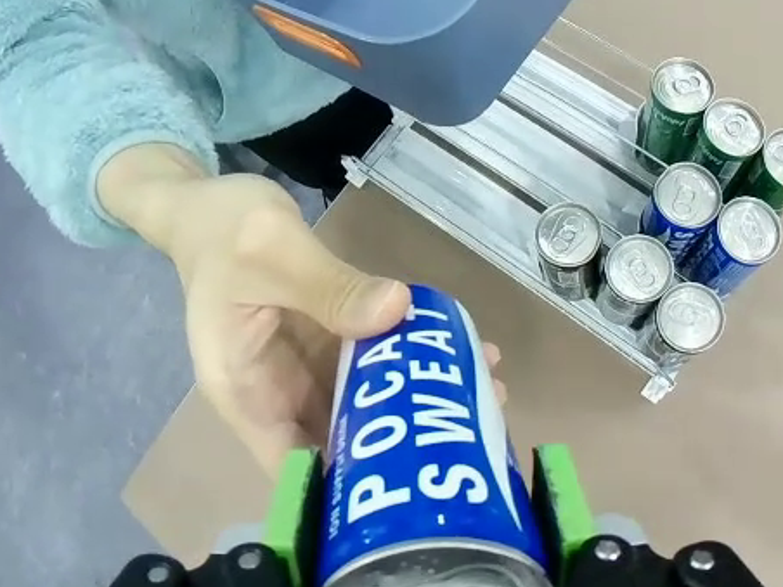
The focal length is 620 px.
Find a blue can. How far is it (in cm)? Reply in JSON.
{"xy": [414, 425], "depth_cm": 13.4}
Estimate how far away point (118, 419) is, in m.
1.58
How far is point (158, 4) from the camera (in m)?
0.44
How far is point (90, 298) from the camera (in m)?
1.69
